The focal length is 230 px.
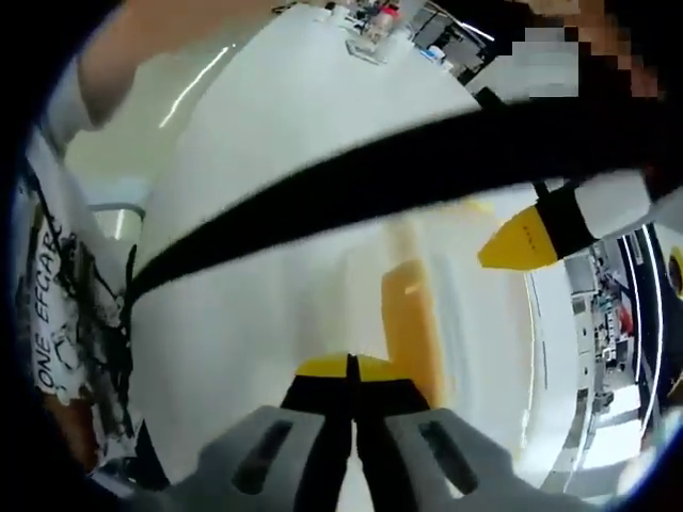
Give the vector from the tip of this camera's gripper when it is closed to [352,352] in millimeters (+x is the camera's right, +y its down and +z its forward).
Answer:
(-12, 9, 15)

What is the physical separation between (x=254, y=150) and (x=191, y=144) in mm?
61

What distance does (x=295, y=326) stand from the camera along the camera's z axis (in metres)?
0.132

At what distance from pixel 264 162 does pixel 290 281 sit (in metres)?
0.102

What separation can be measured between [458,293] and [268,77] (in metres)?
0.358

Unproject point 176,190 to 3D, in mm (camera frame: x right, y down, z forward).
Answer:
(-130, -49, 121)

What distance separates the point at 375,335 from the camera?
155mm

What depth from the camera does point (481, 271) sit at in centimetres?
25.4

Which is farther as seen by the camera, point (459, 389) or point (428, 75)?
point (428, 75)

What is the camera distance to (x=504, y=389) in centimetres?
20.7

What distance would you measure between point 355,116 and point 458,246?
20.8 cm

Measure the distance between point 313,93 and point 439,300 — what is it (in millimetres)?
290

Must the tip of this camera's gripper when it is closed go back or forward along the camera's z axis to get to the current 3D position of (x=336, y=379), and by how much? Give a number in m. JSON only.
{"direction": "back", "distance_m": 0.054}

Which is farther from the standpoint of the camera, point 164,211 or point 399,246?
point 399,246

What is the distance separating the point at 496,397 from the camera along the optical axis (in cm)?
19.6

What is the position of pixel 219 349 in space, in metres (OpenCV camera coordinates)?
(-0.078, 0.053, 0.105)

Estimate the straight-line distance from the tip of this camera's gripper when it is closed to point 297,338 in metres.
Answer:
0.047

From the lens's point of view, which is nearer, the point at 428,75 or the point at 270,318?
the point at 270,318

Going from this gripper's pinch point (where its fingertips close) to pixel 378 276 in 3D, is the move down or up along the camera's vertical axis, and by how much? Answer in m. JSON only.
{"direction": "up", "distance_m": 0.040}

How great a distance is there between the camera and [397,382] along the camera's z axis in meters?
0.079

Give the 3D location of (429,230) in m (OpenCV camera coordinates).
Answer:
(0.080, -0.028, 0.228)

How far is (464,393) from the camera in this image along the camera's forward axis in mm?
175

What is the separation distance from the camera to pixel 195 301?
0.108 m

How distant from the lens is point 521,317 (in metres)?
0.281

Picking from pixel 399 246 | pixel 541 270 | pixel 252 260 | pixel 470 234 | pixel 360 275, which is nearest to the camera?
pixel 252 260

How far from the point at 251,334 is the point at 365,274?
3.66 inches

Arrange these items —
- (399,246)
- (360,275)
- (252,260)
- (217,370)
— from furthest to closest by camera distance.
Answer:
(399,246)
(360,275)
(252,260)
(217,370)
